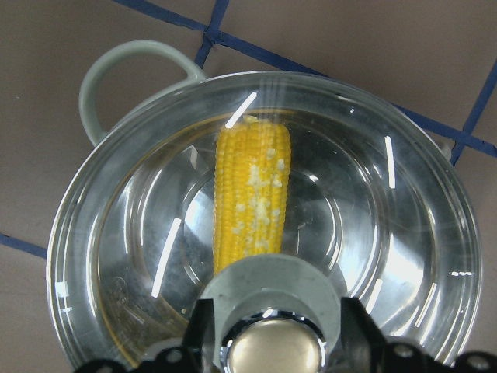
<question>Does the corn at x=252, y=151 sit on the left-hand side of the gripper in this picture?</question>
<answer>yes</answer>
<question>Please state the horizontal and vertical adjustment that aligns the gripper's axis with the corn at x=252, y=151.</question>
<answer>left 1.1 cm, up 7.3 cm</answer>
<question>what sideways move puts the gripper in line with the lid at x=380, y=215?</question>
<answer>right 8.4 cm</answer>
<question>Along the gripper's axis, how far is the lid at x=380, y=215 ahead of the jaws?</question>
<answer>11.0 cm</answer>
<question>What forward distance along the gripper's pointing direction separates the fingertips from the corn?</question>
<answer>6.9 cm</answer>
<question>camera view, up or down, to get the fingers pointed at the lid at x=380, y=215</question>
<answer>up</answer>
